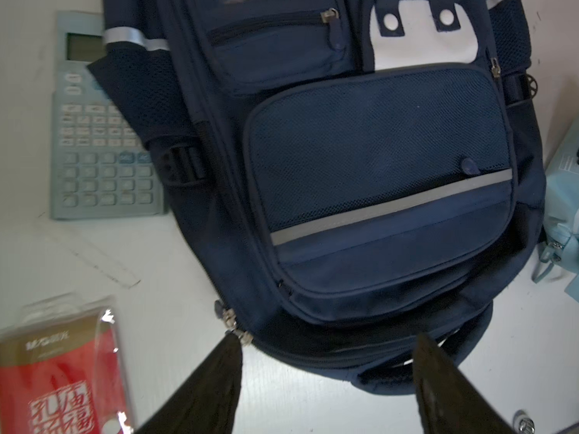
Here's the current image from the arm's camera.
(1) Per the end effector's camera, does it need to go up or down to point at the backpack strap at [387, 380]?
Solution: Down.
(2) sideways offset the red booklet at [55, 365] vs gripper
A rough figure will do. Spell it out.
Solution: Two hundred six millimetres to the left.
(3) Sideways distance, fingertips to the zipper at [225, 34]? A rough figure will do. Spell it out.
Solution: Seventy-eight millimetres to the left.
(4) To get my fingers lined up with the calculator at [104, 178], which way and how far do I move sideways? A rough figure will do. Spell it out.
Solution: One hundred eighty-nine millimetres to the left.
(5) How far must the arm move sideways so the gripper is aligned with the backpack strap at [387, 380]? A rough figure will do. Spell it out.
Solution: Forty-nine millimetres to the right.
